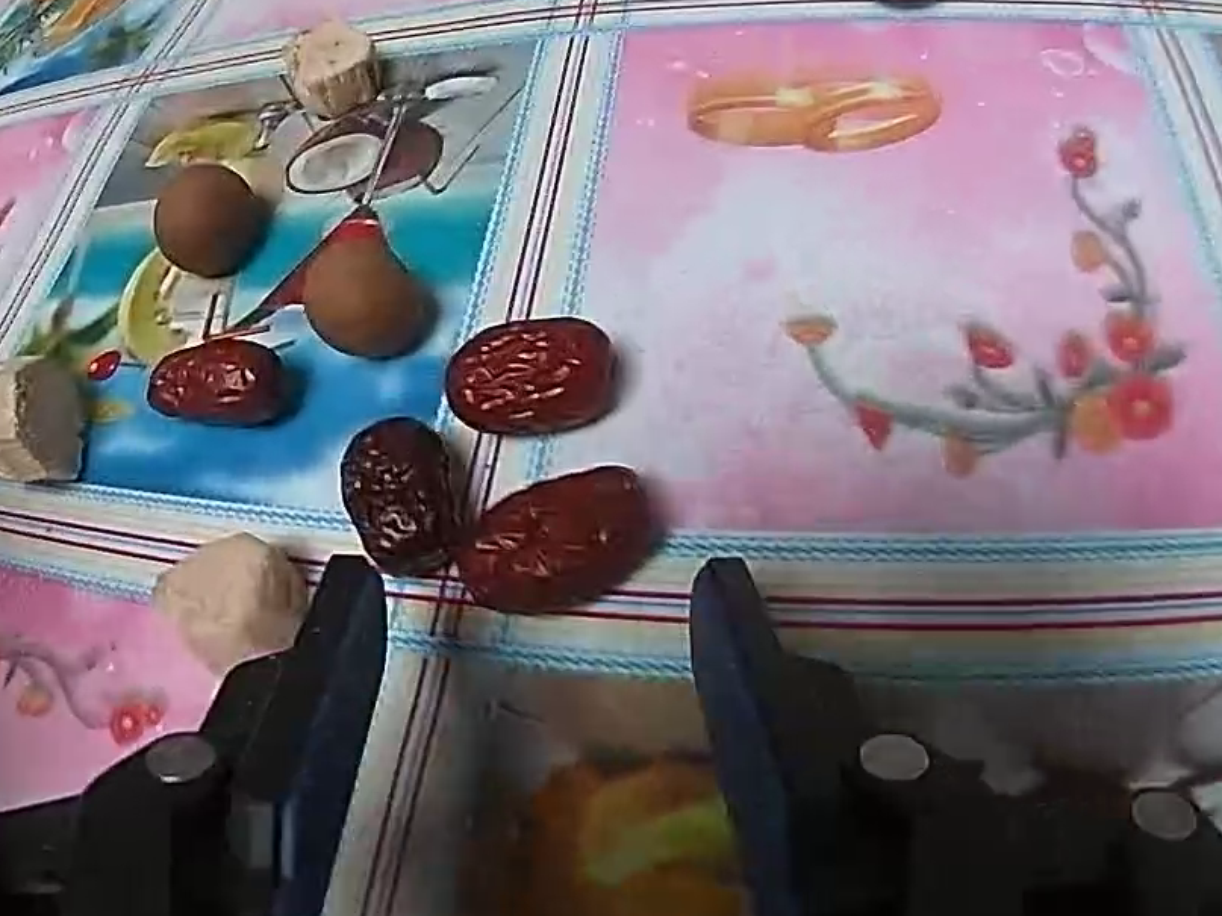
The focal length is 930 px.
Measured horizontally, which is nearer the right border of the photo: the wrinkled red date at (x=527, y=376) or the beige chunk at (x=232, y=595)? The wrinkled red date.
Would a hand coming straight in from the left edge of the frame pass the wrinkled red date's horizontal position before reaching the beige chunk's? No.
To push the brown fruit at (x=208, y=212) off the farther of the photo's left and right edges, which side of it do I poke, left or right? Left.
